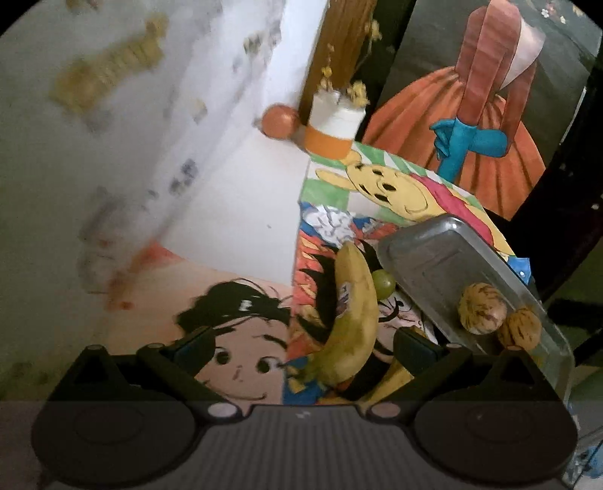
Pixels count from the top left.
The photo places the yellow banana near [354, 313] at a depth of 7.1 in.
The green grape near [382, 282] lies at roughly 9.0 in from the camera.
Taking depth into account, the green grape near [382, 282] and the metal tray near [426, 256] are 4.1 in apart.
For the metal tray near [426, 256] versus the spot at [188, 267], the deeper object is the metal tray near [426, 256].
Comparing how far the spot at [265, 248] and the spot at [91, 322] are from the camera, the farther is the spot at [265, 248].
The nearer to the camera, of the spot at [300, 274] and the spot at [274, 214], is the spot at [300, 274].
